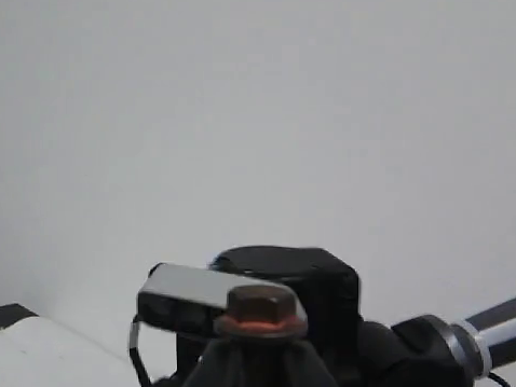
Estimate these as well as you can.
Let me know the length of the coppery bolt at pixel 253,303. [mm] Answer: ~14mm
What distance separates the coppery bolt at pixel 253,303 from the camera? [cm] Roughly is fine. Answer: ~11cm
